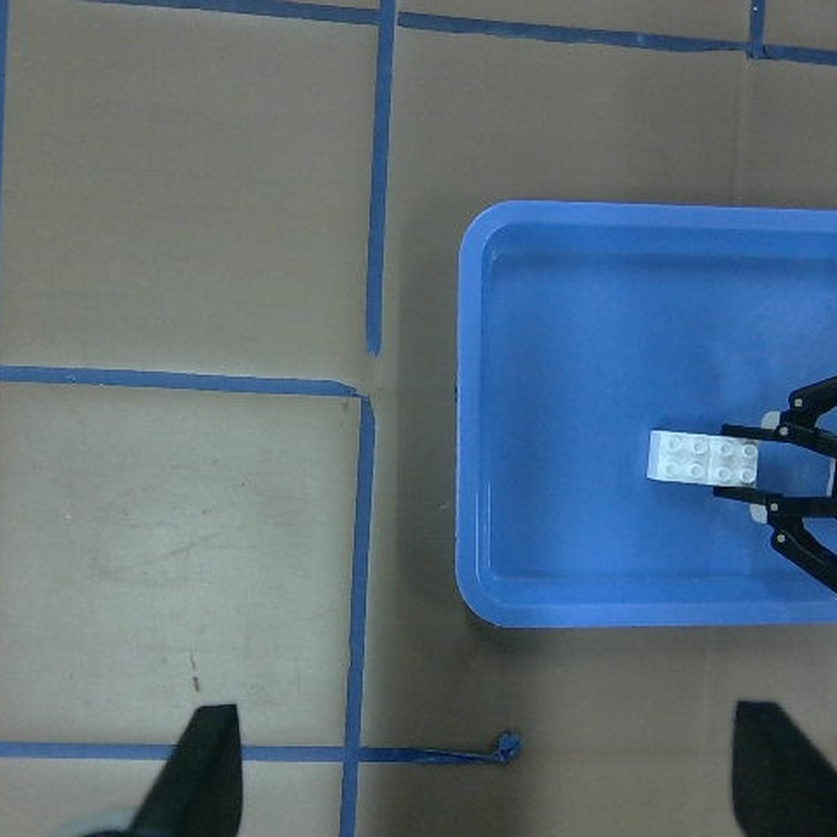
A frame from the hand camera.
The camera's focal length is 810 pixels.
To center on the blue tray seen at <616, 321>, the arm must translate right.
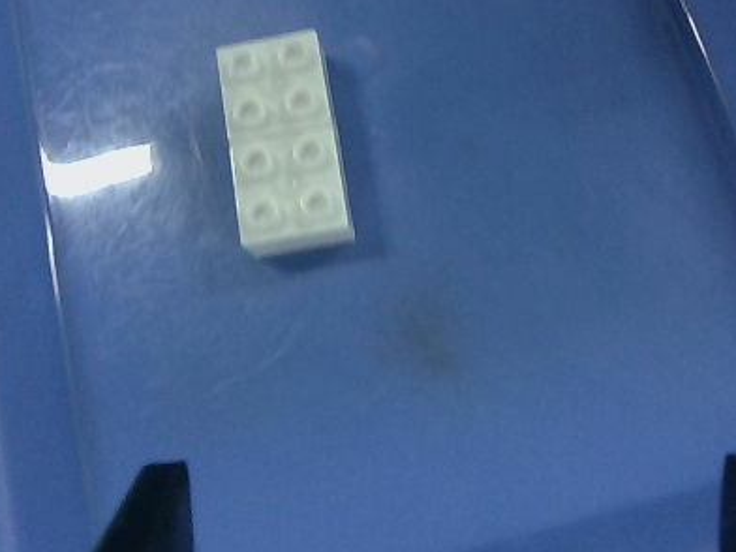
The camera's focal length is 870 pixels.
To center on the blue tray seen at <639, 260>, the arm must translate right.
